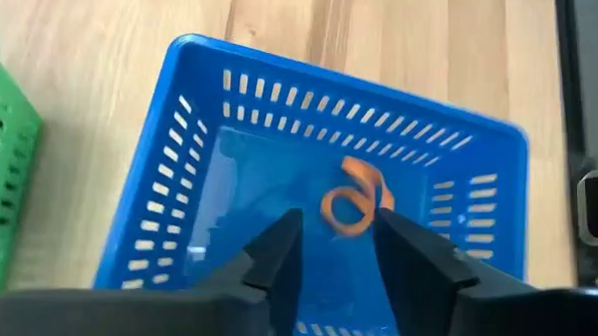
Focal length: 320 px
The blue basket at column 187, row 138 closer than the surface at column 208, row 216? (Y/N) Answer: Y
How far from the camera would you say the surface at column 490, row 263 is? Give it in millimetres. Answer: 136mm
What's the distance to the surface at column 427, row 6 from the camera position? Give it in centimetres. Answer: 21.6cm
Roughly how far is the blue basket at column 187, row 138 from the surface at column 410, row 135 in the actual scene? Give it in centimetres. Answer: 10.2cm
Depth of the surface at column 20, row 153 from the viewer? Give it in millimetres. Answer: 140mm
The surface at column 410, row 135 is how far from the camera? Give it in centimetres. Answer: 15.5cm
